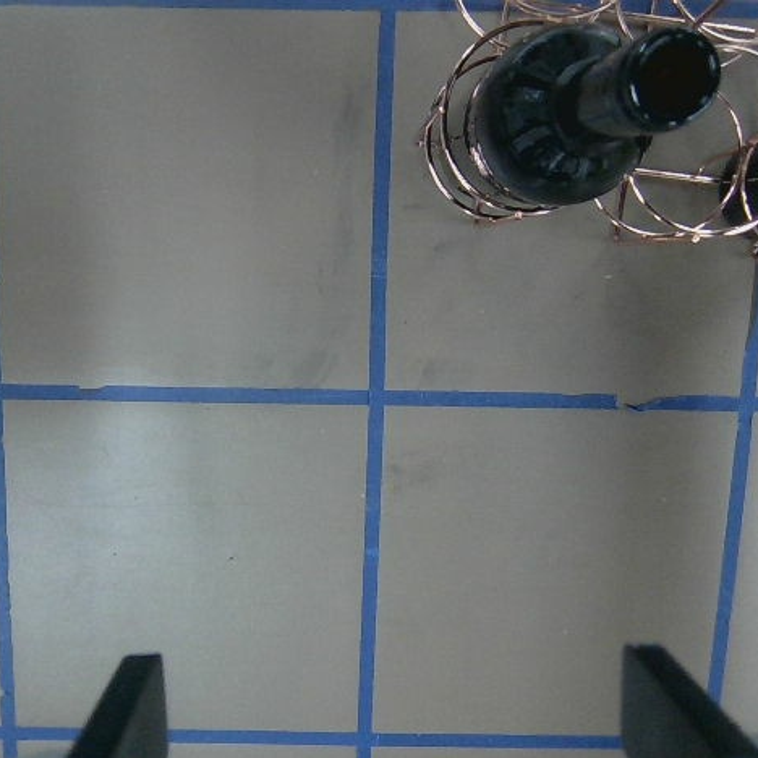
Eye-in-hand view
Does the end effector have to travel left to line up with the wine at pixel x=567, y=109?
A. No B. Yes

A.

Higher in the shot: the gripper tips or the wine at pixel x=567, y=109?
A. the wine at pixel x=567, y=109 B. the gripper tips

A.

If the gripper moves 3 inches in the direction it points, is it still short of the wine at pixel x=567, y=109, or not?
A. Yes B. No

A.

